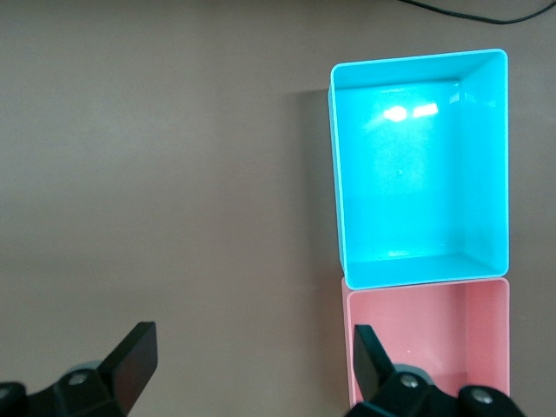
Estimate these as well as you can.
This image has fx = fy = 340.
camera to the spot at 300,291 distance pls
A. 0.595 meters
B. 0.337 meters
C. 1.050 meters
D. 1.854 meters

A. 0.595 meters

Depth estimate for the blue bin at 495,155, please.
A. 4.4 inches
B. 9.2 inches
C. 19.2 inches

C. 19.2 inches

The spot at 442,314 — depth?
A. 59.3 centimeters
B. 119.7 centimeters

A. 59.3 centimeters

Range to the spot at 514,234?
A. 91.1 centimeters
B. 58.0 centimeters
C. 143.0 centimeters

B. 58.0 centimeters

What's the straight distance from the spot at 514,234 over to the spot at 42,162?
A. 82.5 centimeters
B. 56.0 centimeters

A. 82.5 centimeters

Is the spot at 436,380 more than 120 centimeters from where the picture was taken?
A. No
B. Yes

A. No

